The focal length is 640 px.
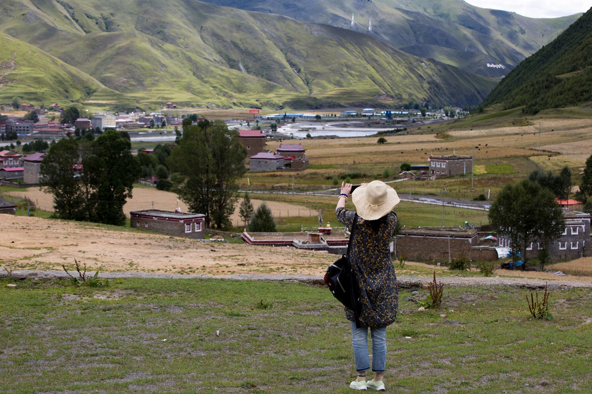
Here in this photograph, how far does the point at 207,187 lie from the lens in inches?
2128

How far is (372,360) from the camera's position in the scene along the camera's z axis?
28.9ft

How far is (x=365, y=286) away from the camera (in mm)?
8156

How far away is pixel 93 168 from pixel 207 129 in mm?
12191

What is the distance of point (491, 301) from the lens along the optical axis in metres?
14.4

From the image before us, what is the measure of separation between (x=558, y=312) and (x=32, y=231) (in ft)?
79.0

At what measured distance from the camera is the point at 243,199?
72.8 meters

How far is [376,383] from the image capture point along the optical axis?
8.03 m

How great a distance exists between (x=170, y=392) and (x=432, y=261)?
126ft

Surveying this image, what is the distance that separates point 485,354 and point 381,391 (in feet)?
7.80

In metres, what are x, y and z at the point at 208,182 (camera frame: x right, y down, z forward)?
(-7.40, -1.20, 54.38)

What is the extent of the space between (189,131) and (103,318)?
46418mm

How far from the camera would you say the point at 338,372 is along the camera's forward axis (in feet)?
29.0

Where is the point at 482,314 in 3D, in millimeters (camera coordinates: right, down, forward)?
(3834, 2419, 13148)

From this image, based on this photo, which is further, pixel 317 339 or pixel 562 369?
pixel 317 339

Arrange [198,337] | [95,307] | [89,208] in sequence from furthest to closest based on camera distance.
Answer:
[89,208], [95,307], [198,337]

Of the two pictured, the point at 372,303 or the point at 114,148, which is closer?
the point at 372,303

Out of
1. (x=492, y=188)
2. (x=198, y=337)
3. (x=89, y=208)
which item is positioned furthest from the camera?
(x=492, y=188)

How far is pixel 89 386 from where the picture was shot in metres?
8.12

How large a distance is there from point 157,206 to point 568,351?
200 ft

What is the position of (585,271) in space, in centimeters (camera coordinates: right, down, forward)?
(1760, 451, 3881)

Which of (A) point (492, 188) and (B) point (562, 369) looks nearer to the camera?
(B) point (562, 369)

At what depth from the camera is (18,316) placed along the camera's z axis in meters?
11.7
